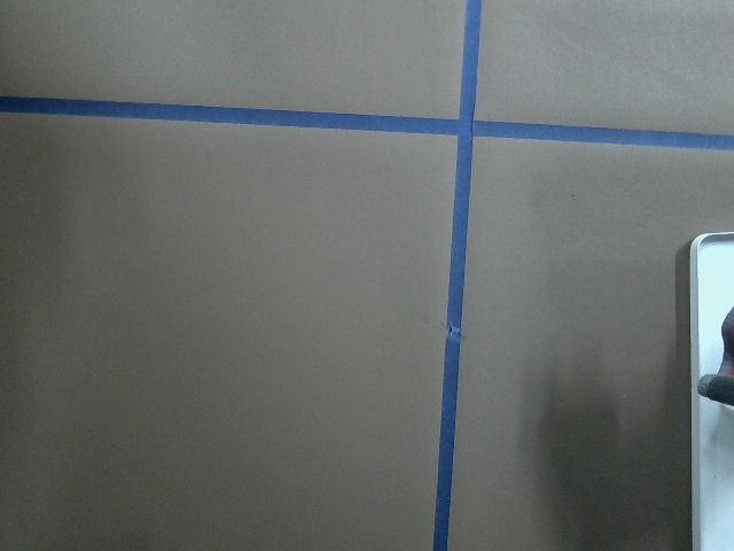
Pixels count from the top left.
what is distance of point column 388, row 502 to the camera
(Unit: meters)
roughly 0.362 meters
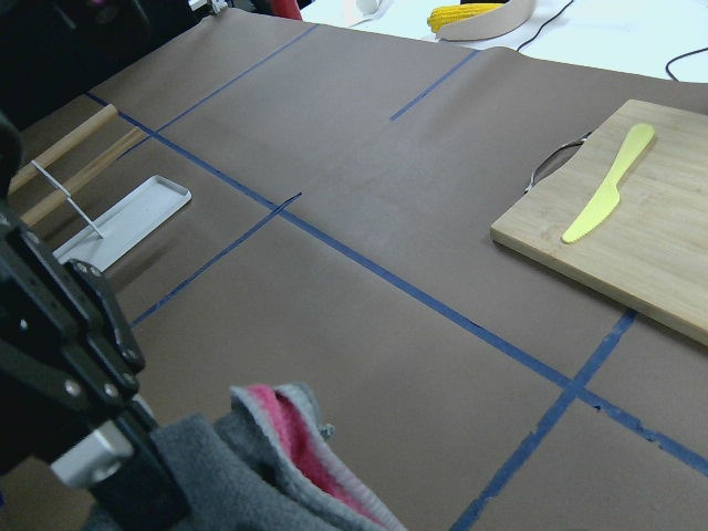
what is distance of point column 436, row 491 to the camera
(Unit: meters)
roughly 0.358 meters
